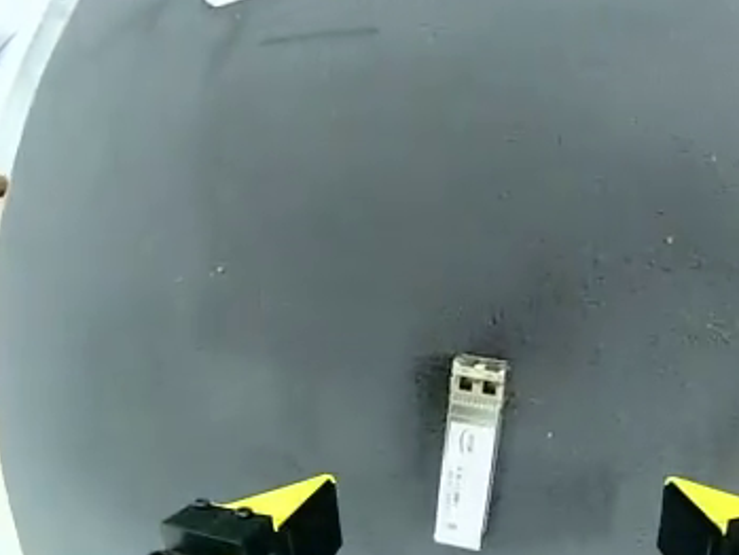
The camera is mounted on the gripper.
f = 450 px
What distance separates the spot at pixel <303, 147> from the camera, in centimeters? approximately 15.0 centimeters
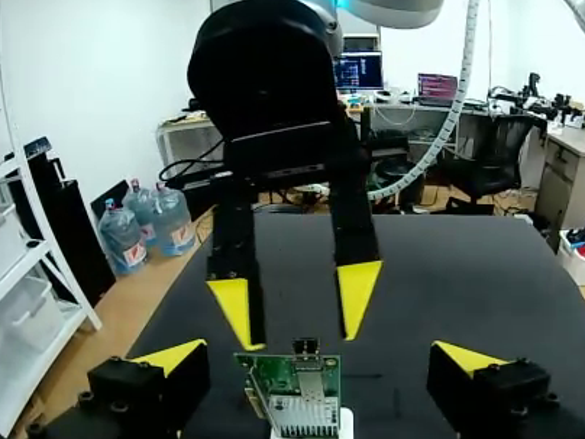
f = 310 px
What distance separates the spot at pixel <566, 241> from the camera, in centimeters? approximately 120.4 centimeters
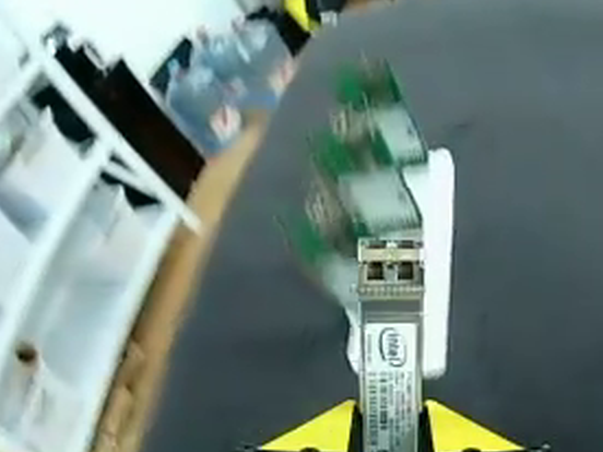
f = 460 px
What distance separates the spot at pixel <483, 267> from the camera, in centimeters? approximately 36.7 centimeters
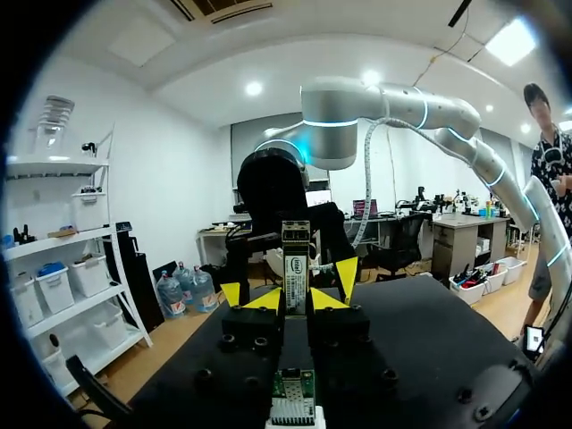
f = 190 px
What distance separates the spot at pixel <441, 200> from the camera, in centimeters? approximately 160.2 centimeters
